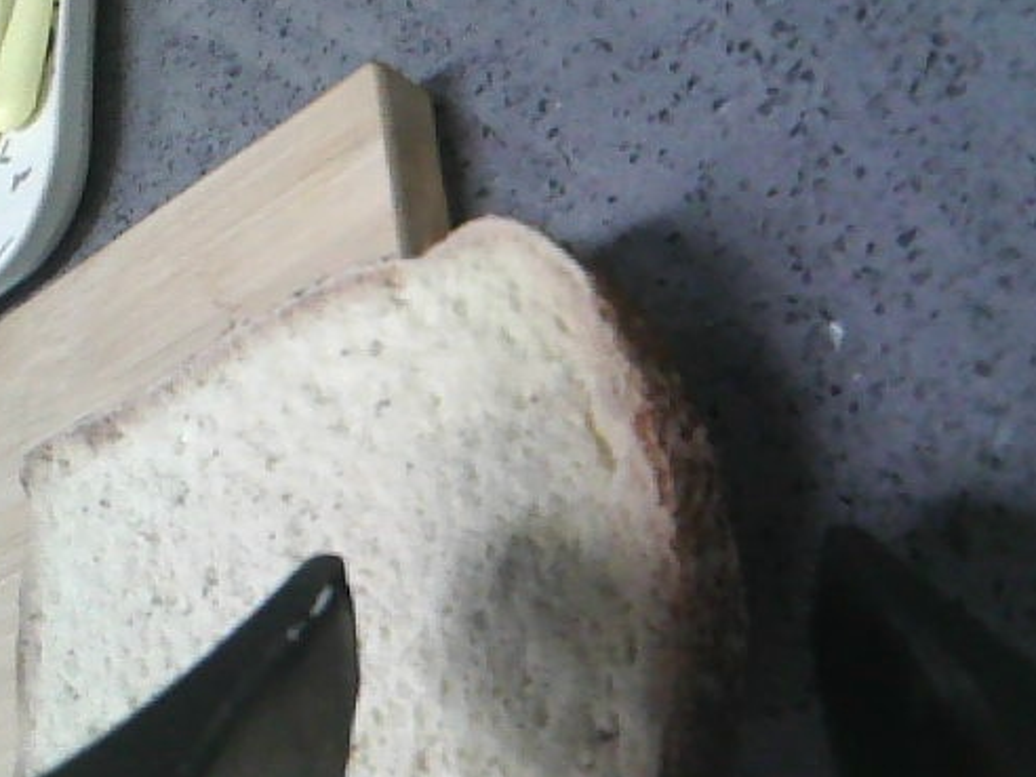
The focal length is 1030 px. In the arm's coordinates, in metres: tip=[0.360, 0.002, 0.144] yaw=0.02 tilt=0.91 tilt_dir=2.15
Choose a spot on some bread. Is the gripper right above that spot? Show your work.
Bread: pixel (367, 466)
Going straight down, the gripper lands at: (641, 626)
Gap right in the image ≈ -0.046 m
Gap up in the image ≈ 0.027 m
Image right, in the arm's axes = (cos(yaw), sin(yaw)) = (cos(0.02), sin(0.02)) = (1.000, 0.020)
Image up, in the arm's axes = (-sin(yaw), cos(yaw)) = (-0.020, 1.000)
Move = gap right × image right + gap up × image up = -0.046 × (1.000, 0.020) + 0.027 × (-0.020, 1.000) = (-0.047, 0.026) m
Target = tip + move = (0.360, 0.002) + (-0.047, 0.026) = (0.313, 0.028) m
Length of the move = √((-0.047)² + 0.026²) = 0.054 m
Lined up (within 0.02 m)? 0.054 ≥ 0.02, so no
